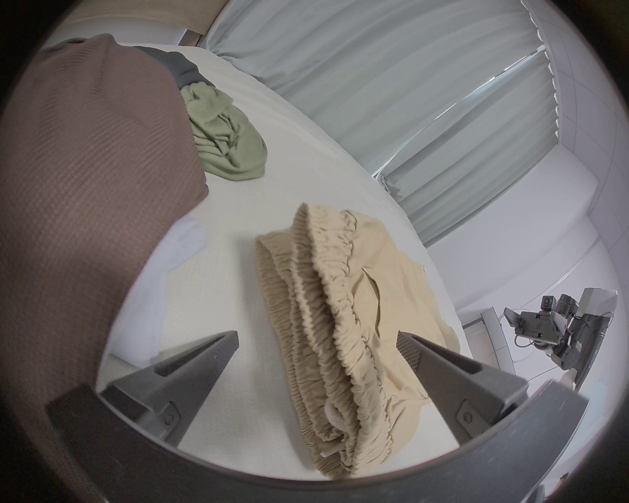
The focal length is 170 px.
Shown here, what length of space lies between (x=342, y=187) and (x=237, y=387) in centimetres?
37.1

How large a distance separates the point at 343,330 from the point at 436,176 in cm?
170.5

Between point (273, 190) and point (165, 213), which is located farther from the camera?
point (273, 190)

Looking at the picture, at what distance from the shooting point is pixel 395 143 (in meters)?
1.010

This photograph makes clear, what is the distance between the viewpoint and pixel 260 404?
0.220 feet

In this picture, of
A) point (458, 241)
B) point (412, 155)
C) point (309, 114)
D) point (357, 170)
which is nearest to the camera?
point (357, 170)

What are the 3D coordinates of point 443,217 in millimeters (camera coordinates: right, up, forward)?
(1413, 379, 1567)

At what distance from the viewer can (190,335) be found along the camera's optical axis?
0.214 feet

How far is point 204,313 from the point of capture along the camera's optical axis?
0.076 meters

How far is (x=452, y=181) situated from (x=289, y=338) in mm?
1866

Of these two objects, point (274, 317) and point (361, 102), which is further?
point (361, 102)

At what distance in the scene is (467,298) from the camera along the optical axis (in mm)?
1494

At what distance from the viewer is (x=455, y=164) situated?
3.599 ft

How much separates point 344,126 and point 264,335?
122.1 centimetres

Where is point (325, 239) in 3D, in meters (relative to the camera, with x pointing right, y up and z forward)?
(0.005, 0.006, 0.080)

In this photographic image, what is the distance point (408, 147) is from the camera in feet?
3.390

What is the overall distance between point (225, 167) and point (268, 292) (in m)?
0.113

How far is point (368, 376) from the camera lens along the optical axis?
0.210 ft

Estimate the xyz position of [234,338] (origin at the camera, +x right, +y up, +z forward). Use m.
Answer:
(-0.040, -0.043, 0.074)

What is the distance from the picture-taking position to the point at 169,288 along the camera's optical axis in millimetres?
67

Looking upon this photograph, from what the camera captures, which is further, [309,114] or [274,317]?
[309,114]

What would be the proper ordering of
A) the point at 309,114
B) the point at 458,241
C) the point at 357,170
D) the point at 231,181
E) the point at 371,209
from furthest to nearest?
1. the point at 458,241
2. the point at 309,114
3. the point at 357,170
4. the point at 371,209
5. the point at 231,181

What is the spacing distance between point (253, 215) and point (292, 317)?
0.093 metres
